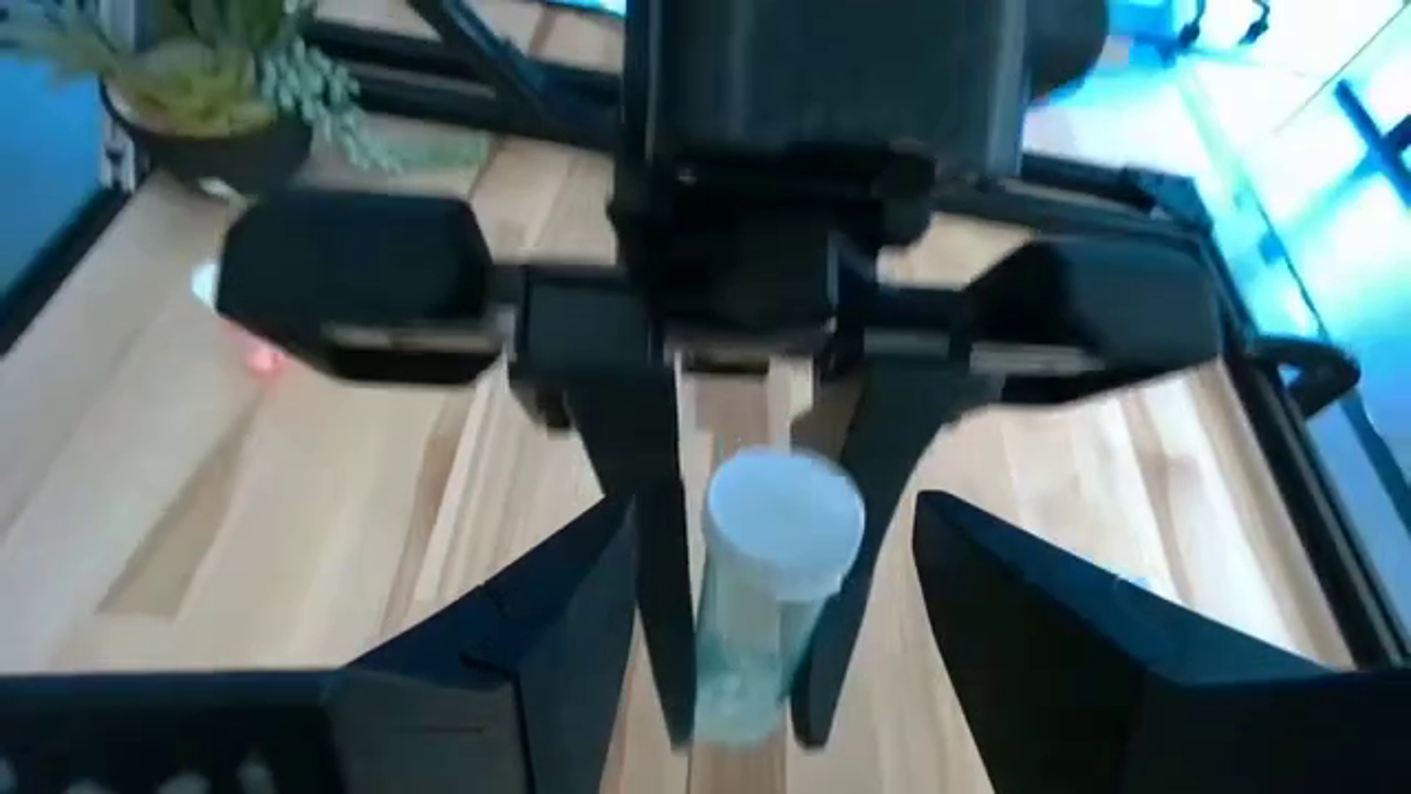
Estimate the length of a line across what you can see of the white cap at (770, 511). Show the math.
True span ~ 2.6 cm
Edges: (712, 478), (854, 558)
Span in pixels = sqrt((854 - 712)**2 + (558 - 478)**2) = 163 px
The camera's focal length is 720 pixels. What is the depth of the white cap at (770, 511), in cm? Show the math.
Distance = focal length * true span / span in pixels = 720 * 2.6 / 163 = 11.5 cm
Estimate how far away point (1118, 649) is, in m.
0.061
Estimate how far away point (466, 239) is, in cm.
12.5
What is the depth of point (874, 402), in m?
0.144
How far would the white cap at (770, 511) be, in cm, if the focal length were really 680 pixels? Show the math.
Distance = focal length * true span / span in pixels = 680 * 2.6 / 163 = 10.8 cm
